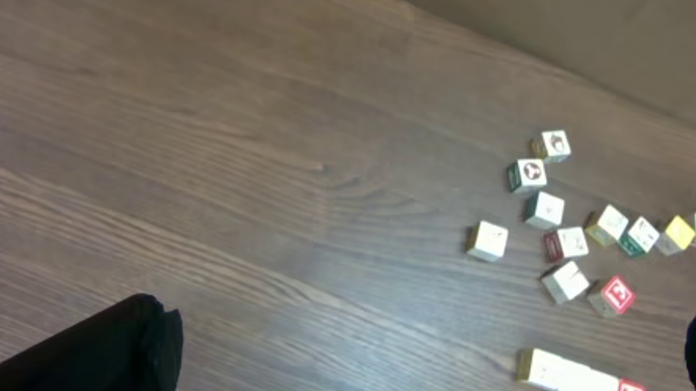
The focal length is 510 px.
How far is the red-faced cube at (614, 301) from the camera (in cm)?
51.0
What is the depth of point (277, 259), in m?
0.499
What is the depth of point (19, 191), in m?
0.467
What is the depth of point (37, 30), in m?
0.534
